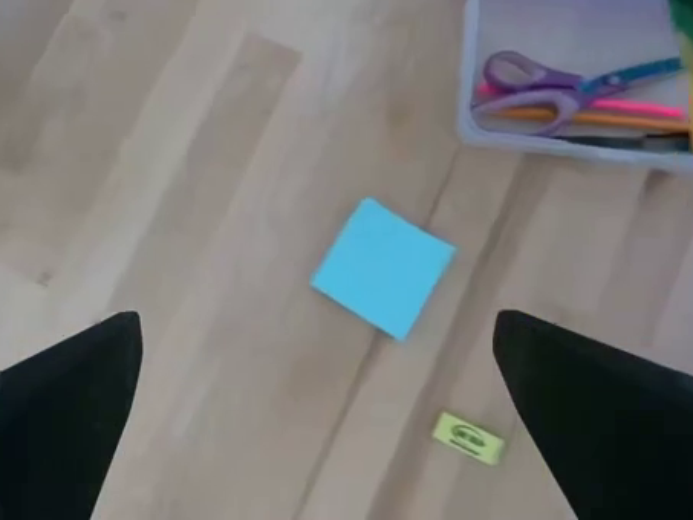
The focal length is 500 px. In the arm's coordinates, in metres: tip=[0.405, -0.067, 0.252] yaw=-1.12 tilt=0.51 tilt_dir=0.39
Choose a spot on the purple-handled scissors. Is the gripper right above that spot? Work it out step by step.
Purple-handled scissors: pixel (536, 84)
Where the gripper would land: (279, 331)
Error right in the picture ≈ 0.191 m
Error up in the picture ≈ 0.182 m
Picture right, in the arm's axes = (cos(yaw), sin(yaw)) = (cos(-1.12), sin(-1.12)) = (0.436, -0.900)
Picture up, in the arm's axes = (-sin(yaw), cos(yaw)) = (0.900, 0.436)
Move = error right × picture right + error up × picture up = 0.191 × (0.436, -0.900) + 0.182 × (0.900, 0.436) = (0.247, -0.093) m
New position = tip + move = (0.405, -0.067) + (0.247, -0.093) = (0.652, -0.160) m
Length of the move = √(0.247² + (-0.093)²) = 0.264 m
Lined up (within 0.02 m)? 0.264 ≥ 0.02, so no
